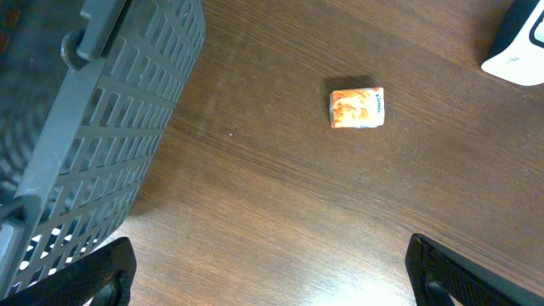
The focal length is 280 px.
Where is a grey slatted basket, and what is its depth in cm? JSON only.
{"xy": [101, 127], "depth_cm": 21.0}
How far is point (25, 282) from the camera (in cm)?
20.2
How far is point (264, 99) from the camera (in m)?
0.418
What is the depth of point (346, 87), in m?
0.421
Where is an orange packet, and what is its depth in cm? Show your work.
Position in the image: (357, 108)
Edges: (329, 107), (384, 107)
Size in the image = 384 - 329 = 55 px
Real size: about 7.9 cm
Distance = focal length * real size / size in the image = 280 * 7.9 / 55 = 40.2 cm
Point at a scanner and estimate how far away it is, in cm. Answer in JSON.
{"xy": [519, 49], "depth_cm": 36.6}
